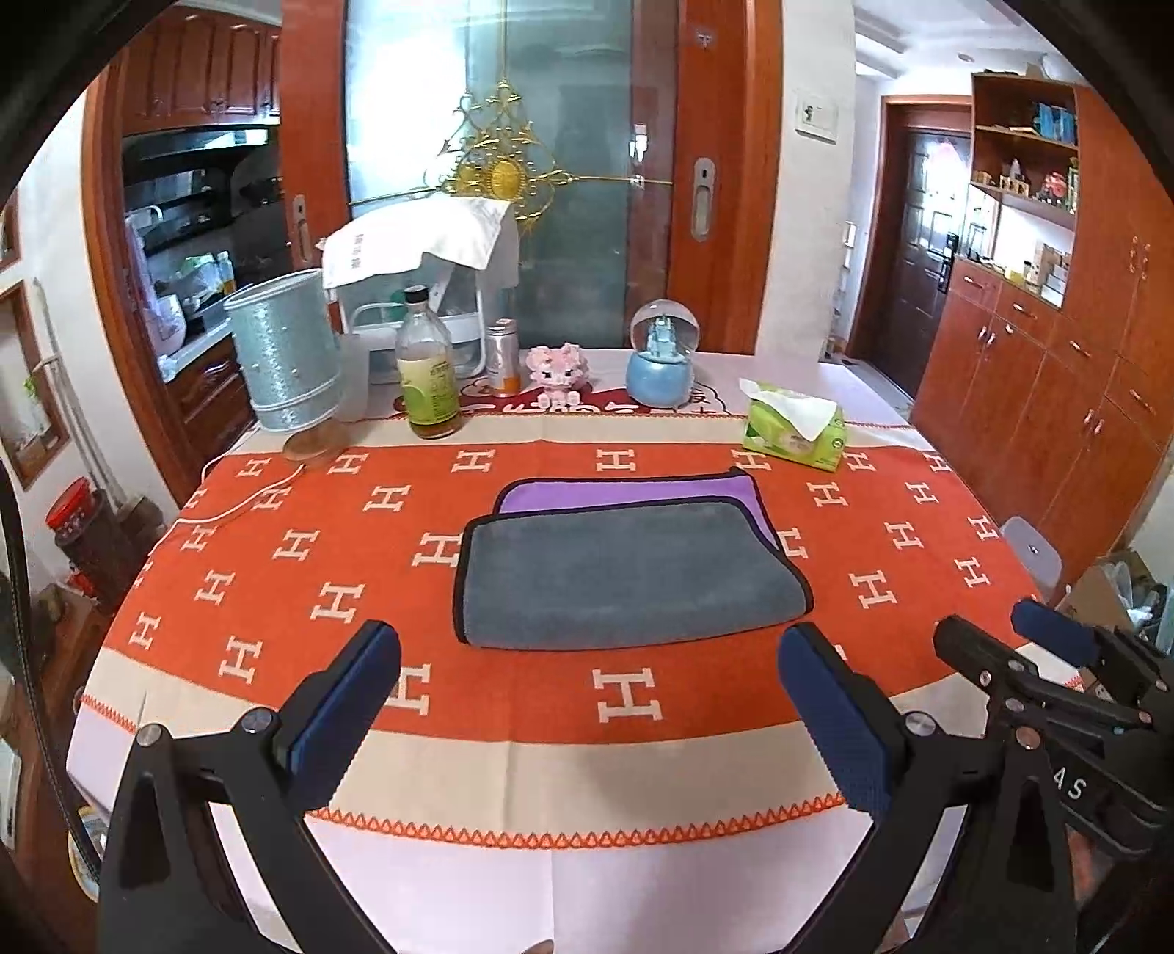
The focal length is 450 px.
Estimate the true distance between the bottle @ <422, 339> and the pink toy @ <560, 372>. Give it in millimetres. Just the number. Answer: 203
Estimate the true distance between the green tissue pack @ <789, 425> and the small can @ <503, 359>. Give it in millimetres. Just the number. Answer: 407
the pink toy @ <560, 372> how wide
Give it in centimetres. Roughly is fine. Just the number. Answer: 8
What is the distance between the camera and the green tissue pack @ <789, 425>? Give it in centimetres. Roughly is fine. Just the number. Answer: 51
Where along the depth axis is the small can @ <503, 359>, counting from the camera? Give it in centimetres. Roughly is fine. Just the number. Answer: 64
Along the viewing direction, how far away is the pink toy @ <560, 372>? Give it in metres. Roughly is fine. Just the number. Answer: 0.62
